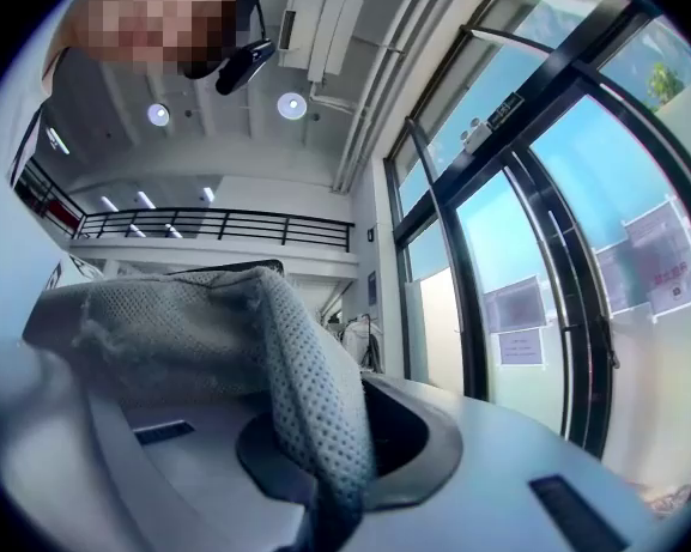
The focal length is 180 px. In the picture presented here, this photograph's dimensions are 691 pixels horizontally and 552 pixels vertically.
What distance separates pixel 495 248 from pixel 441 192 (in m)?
0.754

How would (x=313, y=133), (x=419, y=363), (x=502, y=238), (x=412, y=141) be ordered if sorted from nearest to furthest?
1. (x=502, y=238)
2. (x=419, y=363)
3. (x=412, y=141)
4. (x=313, y=133)

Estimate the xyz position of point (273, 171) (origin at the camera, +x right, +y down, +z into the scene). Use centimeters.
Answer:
(-157.5, -226.4, 353.1)

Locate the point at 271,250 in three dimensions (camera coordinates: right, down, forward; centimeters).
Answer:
(-124.9, -42.6, 293.8)

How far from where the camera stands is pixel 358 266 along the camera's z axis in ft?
10.210

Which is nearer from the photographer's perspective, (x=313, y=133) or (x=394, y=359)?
(x=394, y=359)

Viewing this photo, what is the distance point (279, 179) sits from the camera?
356.7 centimetres

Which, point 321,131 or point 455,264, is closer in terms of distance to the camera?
point 455,264

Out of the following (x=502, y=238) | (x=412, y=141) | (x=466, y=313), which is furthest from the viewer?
(x=412, y=141)

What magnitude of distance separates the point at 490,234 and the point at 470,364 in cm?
96.1

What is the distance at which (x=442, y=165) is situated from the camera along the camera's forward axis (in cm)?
160.5

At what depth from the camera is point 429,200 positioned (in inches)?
65.61

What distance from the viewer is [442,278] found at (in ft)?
5.209

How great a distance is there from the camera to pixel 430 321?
1.704 metres

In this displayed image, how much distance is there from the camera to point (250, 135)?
11.152ft

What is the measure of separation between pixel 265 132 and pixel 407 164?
329.5cm

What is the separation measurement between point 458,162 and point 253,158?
4132mm

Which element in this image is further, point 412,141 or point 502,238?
point 412,141

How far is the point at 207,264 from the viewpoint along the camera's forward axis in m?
2.686

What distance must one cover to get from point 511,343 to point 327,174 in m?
4.273

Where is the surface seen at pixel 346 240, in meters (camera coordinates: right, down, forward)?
(0.020, -0.710, 3.537)

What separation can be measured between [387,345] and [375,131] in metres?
3.251

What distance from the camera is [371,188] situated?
2724mm
